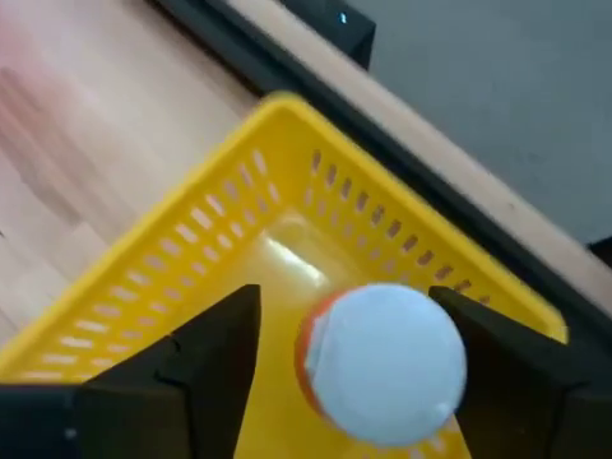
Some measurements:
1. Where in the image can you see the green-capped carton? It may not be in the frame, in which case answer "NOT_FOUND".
NOT_FOUND
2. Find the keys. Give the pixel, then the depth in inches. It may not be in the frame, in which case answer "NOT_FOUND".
NOT_FOUND
